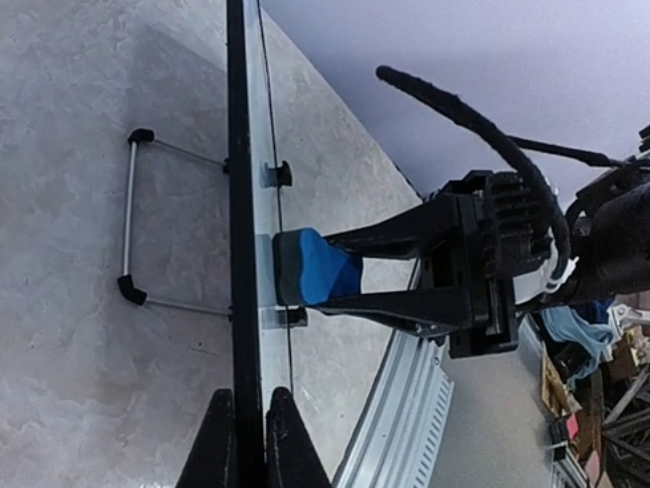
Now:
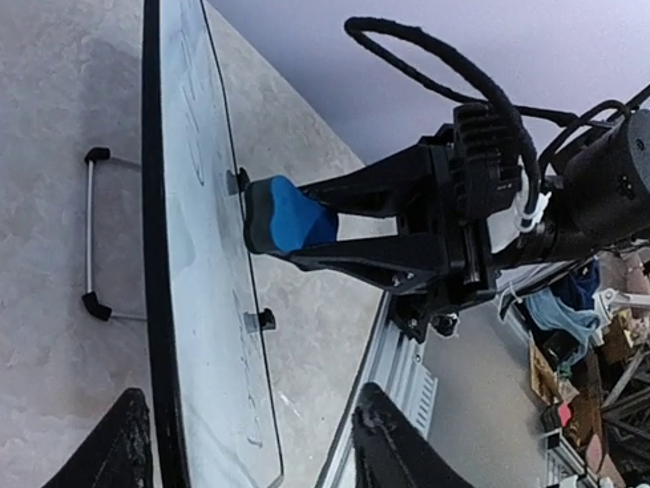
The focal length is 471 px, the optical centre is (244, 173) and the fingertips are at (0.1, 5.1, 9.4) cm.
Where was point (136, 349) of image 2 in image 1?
[161, 335]
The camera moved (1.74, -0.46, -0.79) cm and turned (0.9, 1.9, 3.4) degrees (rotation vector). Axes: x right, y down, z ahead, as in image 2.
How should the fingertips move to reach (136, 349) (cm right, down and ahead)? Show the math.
Same point in image 1: (161, 335)
Lens distortion: too large to triangulate
Depth ~ 33.3 cm
Right of the camera ~ -8.2 cm
Down from the camera ~ 13.2 cm
From the fingertips = (right, down, depth) - fingertips = (-8.2, 13.2, 33.3) - (0.1, 5.1, 9.4) = (-8.3, 8.1, 23.9) cm
Between the fingers? no
